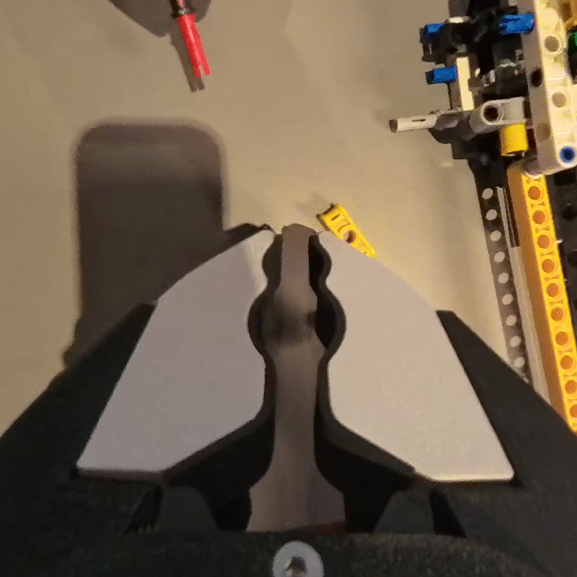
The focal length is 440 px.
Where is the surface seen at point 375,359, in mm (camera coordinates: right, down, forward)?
(17, 14, 84)

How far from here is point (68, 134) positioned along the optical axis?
0.15m

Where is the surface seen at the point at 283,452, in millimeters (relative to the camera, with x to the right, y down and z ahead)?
(-2, 58, 158)

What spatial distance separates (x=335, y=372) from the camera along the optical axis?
0.265ft

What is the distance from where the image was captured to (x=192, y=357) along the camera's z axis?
84mm

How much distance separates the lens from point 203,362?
3.25 inches

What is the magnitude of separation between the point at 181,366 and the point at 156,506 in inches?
0.96

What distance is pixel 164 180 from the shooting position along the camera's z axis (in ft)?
0.49

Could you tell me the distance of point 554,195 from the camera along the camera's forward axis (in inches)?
5.75

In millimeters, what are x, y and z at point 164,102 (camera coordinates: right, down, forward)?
(-42, -64, 149)

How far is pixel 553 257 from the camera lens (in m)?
0.14

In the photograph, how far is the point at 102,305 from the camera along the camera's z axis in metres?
0.15

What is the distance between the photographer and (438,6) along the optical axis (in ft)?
0.51
